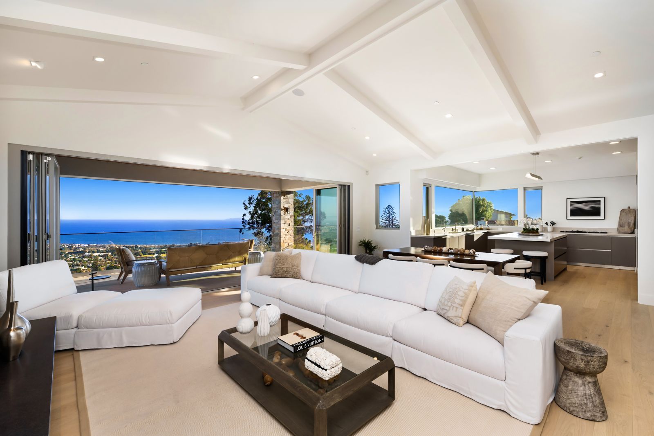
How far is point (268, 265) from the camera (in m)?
4.613
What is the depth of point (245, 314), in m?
2.682
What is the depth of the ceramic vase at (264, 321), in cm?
251.0
